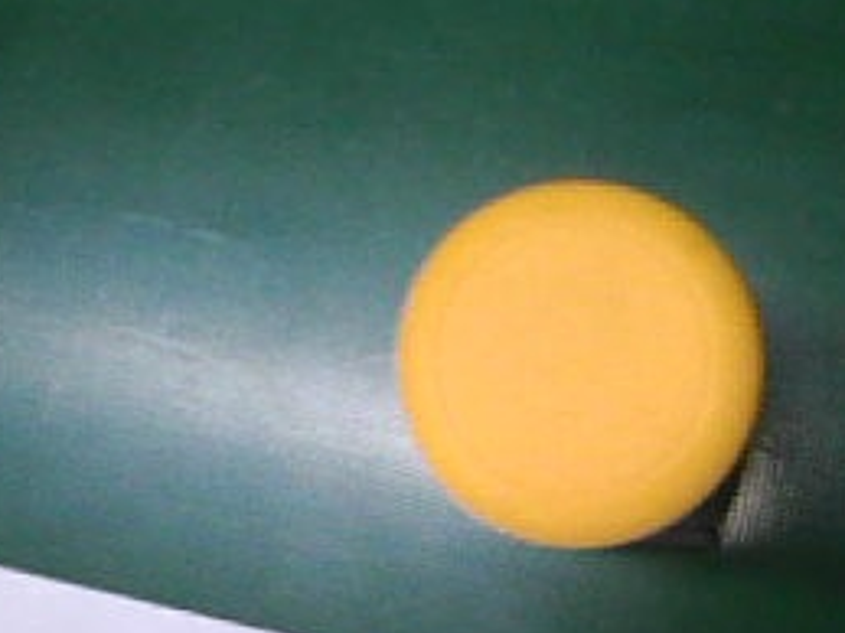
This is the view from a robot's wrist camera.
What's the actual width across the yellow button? roughly 3.5 cm
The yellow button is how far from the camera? roughly 15.1 cm
